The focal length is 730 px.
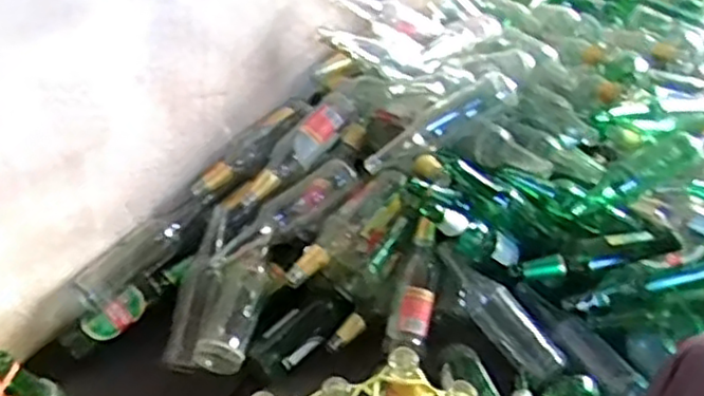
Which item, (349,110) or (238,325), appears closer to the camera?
(238,325)

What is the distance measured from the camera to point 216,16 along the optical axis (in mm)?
1124

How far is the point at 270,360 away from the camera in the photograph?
111.9 centimetres

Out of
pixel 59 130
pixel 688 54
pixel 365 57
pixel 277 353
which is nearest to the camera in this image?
pixel 59 130

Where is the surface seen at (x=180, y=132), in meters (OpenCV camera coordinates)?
(-0.275, -0.105, 1.177)

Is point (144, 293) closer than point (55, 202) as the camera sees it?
No

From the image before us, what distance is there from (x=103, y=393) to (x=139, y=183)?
1.062 ft

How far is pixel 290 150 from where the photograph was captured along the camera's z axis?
49.31 inches

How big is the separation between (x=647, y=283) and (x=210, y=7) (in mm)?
783

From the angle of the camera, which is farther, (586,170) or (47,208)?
(586,170)

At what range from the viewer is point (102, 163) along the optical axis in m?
1.090

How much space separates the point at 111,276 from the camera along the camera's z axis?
1.145 m

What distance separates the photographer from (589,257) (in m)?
1.185

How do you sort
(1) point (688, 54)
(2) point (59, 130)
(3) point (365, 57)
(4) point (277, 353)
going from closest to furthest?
(2) point (59, 130)
(4) point (277, 353)
(3) point (365, 57)
(1) point (688, 54)

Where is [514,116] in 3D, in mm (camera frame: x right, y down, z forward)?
(275, -138, 1241)

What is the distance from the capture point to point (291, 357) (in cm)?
112.0

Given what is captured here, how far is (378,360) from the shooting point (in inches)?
45.26

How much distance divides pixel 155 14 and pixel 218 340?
1.565ft

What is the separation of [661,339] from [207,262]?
69.6 centimetres

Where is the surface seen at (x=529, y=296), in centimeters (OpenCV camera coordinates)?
(28.4, 15.8, 117.6)

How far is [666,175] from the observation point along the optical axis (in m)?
1.260

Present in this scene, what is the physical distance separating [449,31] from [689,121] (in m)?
0.449

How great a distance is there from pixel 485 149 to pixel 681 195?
1.073 feet
